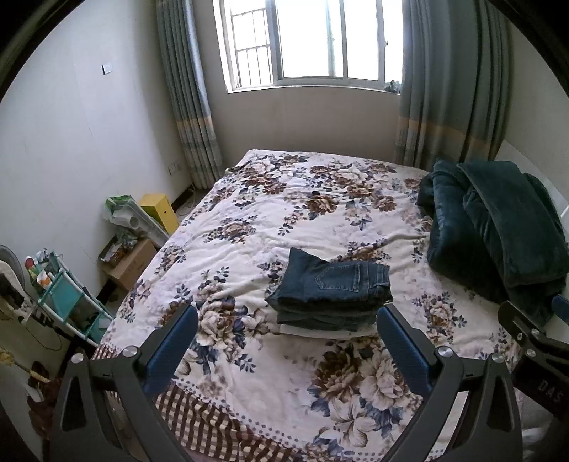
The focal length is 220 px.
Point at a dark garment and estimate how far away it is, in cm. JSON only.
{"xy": [319, 294], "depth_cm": 53.1}
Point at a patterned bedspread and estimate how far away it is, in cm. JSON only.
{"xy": [253, 392], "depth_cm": 47.2}
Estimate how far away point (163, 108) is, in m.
1.446
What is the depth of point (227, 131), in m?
1.727
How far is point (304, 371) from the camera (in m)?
0.514
